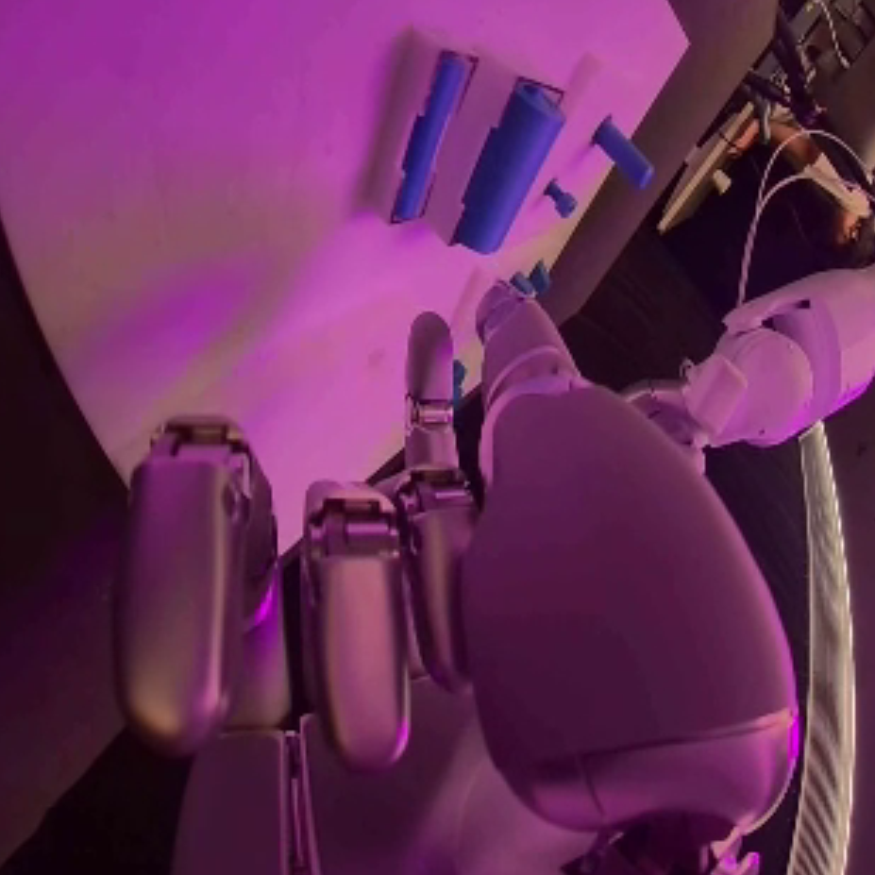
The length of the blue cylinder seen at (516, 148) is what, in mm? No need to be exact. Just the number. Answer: 58
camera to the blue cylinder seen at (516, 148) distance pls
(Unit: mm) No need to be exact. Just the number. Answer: 124
